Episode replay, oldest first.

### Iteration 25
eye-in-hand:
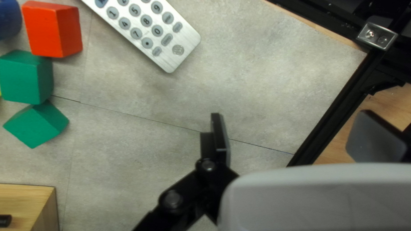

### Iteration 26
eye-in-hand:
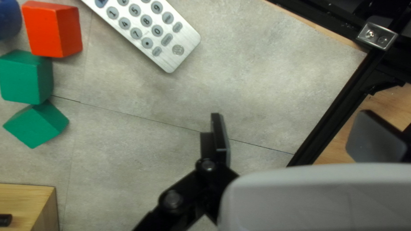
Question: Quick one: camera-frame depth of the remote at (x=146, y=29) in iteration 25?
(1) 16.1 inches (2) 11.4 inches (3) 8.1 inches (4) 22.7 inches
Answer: (3) 8.1 inches

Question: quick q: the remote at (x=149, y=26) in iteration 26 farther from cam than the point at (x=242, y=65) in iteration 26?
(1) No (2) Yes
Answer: (1) No

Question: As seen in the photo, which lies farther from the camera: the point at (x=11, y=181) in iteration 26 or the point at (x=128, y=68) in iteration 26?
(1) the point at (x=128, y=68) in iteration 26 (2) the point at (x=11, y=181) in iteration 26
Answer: (2) the point at (x=11, y=181) in iteration 26

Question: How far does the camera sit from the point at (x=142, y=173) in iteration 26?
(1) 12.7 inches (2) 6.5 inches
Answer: (1) 12.7 inches

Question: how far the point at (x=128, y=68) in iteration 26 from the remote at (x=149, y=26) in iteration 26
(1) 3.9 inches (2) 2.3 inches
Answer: (2) 2.3 inches

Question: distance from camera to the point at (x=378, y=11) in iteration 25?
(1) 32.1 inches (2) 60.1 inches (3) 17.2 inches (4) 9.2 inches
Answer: (4) 9.2 inches

